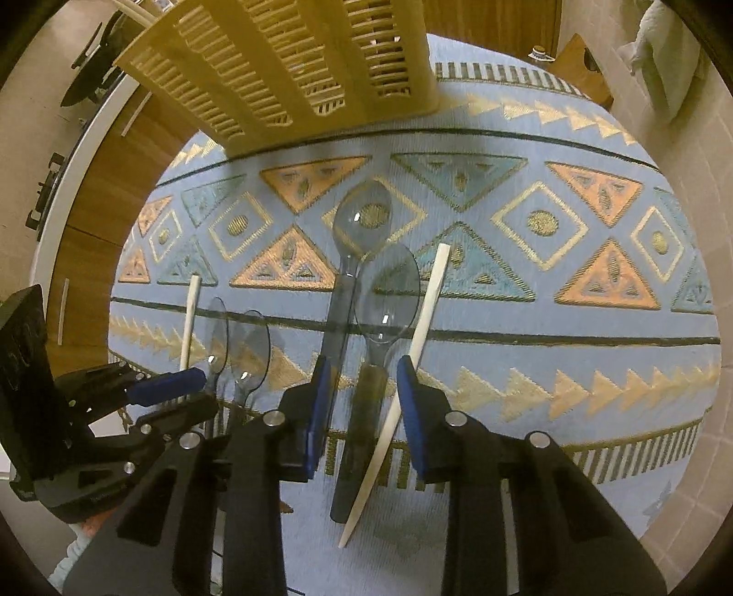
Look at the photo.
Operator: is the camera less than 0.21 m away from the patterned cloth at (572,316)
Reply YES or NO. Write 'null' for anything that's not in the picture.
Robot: YES
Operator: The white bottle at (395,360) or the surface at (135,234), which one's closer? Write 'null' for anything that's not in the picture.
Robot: null
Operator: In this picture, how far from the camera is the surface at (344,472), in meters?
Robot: 0.143 m
